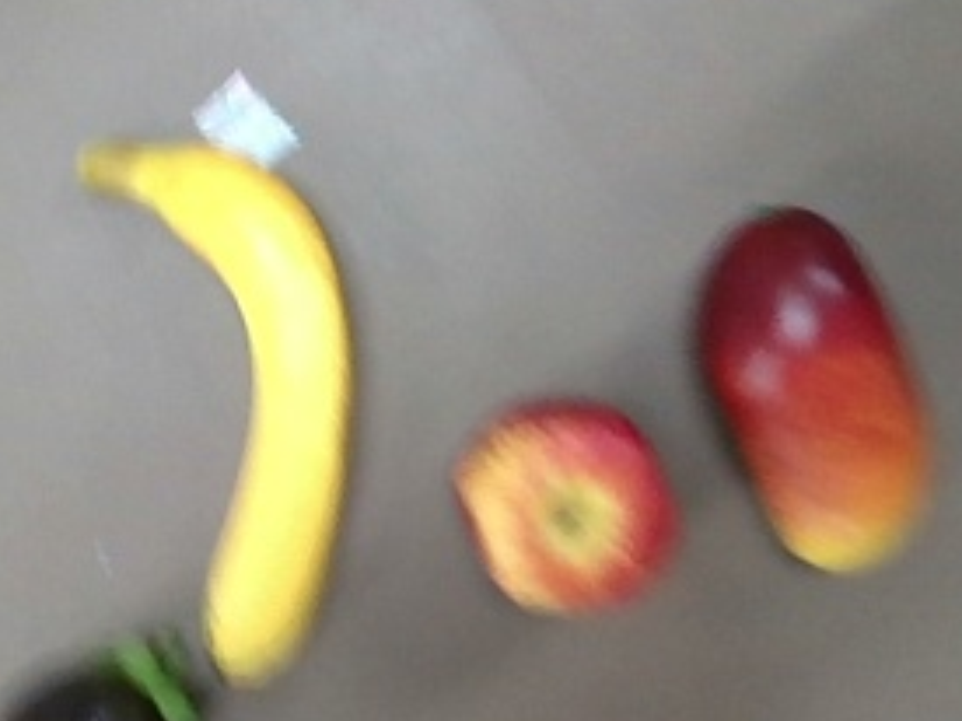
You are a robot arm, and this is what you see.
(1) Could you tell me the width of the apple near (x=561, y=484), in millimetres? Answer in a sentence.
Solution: The apple near (x=561, y=484) has a width of 62 mm.
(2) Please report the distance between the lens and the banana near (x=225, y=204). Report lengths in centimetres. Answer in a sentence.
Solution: From where the picture was taken, the banana near (x=225, y=204) is about 45.6 cm away.
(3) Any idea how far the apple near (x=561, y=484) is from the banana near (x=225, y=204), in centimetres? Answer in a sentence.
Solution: The segment joining the apple near (x=561, y=484) and the banana near (x=225, y=204) has a length of 14.4 cm.
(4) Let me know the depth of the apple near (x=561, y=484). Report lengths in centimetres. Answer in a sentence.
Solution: The range from the camera to the apple near (x=561, y=484) is 42.7 cm.
